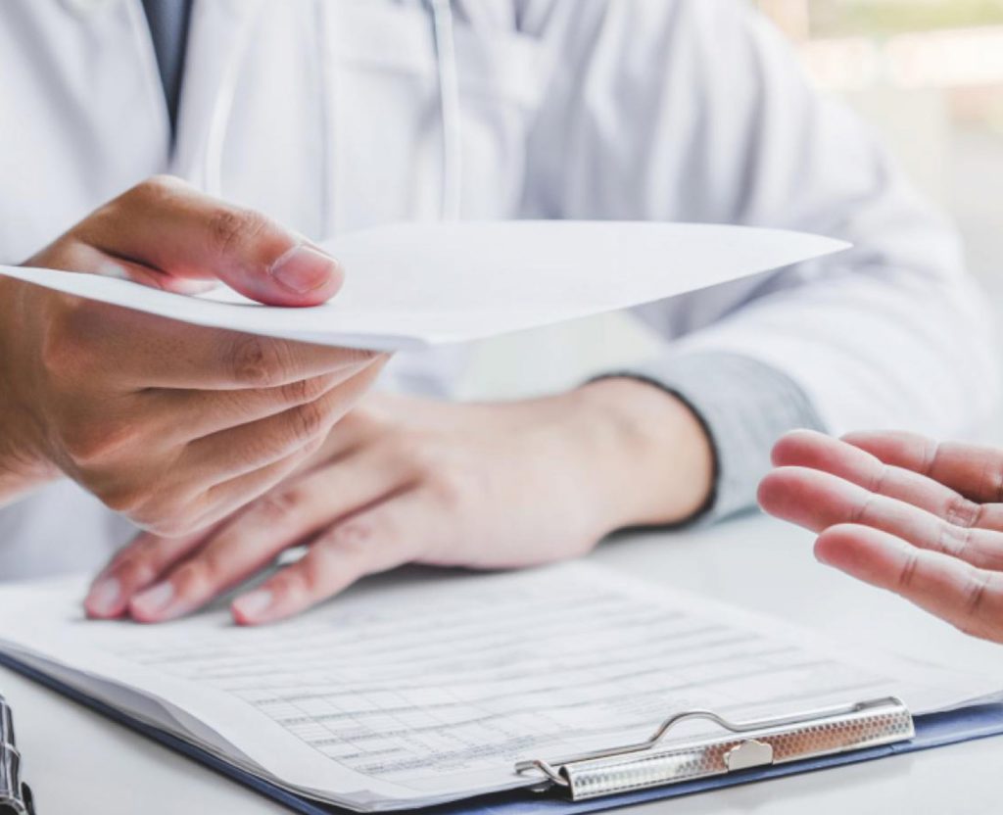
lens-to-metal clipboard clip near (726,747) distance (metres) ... 0.542
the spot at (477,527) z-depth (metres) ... 0.745
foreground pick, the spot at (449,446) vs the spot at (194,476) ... spot at (194,476)
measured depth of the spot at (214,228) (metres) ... 0.575
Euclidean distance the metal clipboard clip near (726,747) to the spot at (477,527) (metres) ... 0.221
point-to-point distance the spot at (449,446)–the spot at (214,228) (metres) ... 0.222
